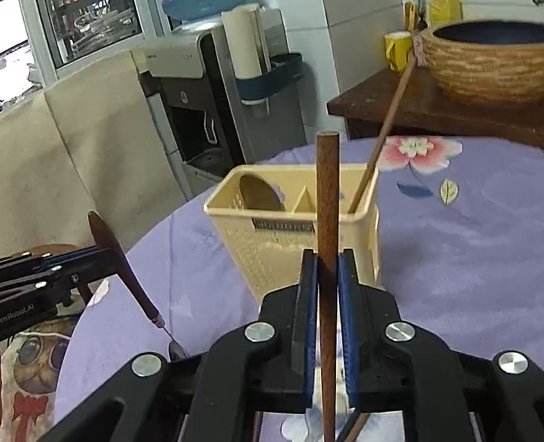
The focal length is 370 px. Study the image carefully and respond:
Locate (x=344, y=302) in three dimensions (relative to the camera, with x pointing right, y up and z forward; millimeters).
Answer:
(19, -23, 98)

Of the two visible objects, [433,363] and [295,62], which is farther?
[295,62]

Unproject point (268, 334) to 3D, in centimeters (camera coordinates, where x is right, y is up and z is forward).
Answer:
(-0.1, -2.7, 8.6)

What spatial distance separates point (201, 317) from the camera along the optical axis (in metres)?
0.424

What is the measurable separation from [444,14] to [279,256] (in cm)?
95.2

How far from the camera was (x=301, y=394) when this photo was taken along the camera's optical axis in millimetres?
74

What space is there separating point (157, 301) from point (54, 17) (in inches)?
38.12

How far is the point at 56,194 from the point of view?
0.967 meters

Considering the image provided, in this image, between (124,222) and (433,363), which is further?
(124,222)

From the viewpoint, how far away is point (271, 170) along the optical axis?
1.130ft

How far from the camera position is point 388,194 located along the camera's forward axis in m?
0.512

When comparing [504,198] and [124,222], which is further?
[124,222]

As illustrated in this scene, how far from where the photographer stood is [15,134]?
828 mm

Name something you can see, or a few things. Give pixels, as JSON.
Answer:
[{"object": "single brown chopstick", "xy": [327, 208]}]

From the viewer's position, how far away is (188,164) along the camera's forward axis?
3.861 feet

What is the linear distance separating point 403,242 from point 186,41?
2.279ft

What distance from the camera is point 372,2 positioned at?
90.3 cm

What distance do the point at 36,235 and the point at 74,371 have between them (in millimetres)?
745
